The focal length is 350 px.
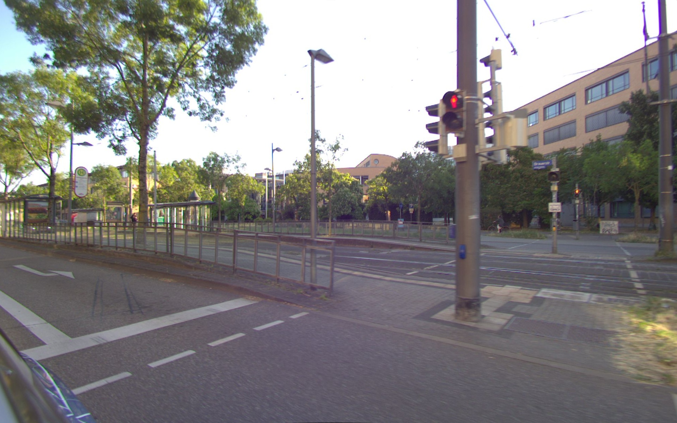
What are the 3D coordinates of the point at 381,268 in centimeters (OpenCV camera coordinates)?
(137, 160, 1002)

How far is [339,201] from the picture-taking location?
4738 centimetres

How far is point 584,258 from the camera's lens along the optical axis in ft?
38.8

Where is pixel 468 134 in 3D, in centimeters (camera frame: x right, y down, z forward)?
(188, -102, 489)

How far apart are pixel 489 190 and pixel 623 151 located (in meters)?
14.6

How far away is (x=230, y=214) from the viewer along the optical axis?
67.5 metres

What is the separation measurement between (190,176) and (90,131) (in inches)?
1589

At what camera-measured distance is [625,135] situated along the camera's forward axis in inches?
1161

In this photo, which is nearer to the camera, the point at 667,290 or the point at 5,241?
the point at 667,290

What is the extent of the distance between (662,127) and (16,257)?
24633mm

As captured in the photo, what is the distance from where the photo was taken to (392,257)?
1267 cm

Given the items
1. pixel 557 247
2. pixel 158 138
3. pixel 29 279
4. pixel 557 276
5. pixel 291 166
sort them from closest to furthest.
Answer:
pixel 557 276
pixel 29 279
pixel 158 138
pixel 557 247
pixel 291 166

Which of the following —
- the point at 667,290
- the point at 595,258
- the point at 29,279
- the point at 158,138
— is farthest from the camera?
the point at 158,138

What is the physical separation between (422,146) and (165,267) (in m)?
26.1

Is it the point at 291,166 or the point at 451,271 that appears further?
the point at 291,166

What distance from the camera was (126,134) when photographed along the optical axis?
1472cm

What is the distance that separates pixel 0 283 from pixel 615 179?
2904 cm

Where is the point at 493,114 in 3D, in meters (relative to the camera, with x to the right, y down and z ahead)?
(2.18, -1.26, 4.79)

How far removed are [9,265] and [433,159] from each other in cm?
2775

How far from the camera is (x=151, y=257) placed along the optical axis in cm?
1033

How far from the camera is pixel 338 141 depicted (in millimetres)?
21056

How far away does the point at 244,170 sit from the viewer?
28166mm

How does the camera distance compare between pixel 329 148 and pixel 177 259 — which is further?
pixel 329 148
